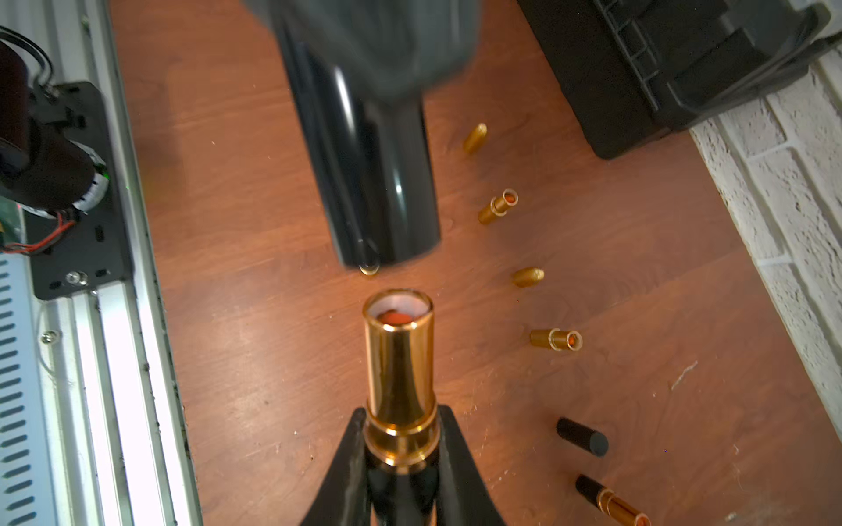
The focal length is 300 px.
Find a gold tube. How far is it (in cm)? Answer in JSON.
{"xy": [396, 435], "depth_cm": 7.0}
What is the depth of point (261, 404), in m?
0.273
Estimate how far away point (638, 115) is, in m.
0.321
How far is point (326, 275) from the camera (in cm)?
30.4
